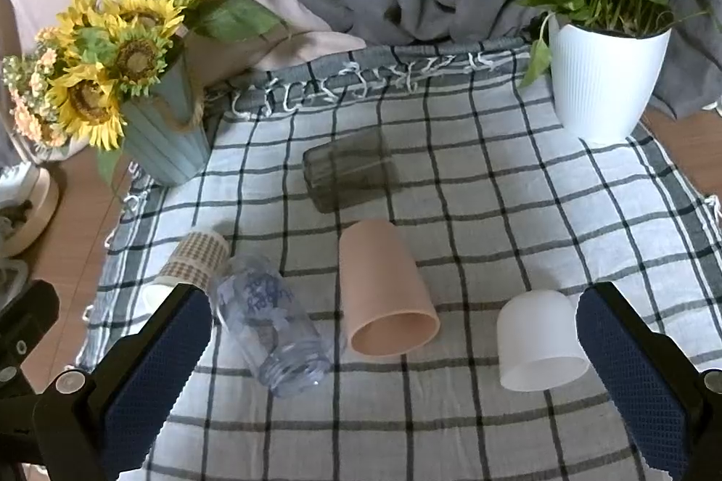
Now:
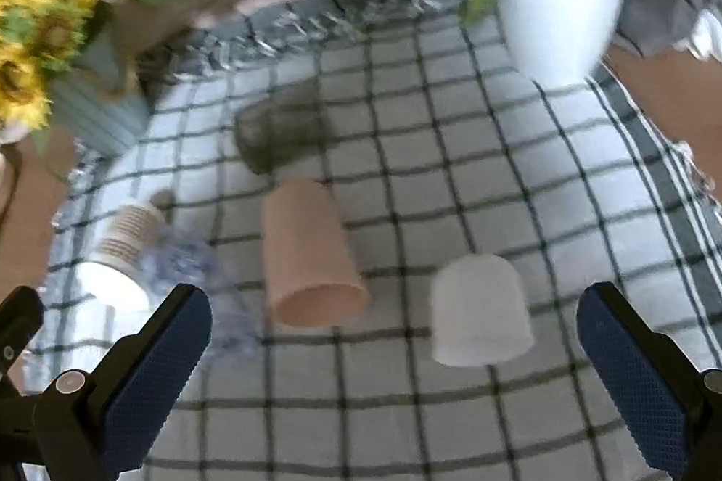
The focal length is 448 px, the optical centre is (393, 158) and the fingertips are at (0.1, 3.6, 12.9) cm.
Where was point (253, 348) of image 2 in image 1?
[324, 374]
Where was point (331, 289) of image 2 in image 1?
[409, 318]
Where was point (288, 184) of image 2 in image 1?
[359, 223]
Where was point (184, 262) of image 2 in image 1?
[262, 290]
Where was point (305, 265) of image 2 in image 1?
[382, 297]
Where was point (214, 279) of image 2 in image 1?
[287, 307]
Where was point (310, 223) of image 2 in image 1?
[386, 258]
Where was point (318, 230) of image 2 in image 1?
[395, 265]
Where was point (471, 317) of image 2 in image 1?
[531, 347]
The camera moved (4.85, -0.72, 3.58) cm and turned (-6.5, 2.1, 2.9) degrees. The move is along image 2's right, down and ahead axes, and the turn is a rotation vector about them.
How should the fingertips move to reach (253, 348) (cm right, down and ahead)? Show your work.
Match in image 1: (324, 374)
Lens distortion: too large to triangulate
Depth ≈ 32.0 cm
Right of the camera ≈ -11.1 cm
Down from the camera ≈ 15.1 cm
From the fingertips = (right, down, depth) − fingertips = (-11.1, 15.1, 32.0) − (0.1, 3.6, 12.9) = (-11.2, 11.5, 19.1) cm
If I closed now, would that point be between the fingertips? no
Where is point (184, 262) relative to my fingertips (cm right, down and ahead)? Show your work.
Match in image 1: (262, 290)
Lens distortion: too large to triangulate
Depth ≈ 31.7 cm
Right of the camera ≈ -16.3 cm
Down from the camera ≈ 8.2 cm
From the fingertips = (right, down, depth) − fingertips = (-16.3, 8.2, 31.7) − (0.1, 3.6, 12.9) = (-16.4, 4.6, 18.8) cm
If I closed now, would that point be between the fingertips? no
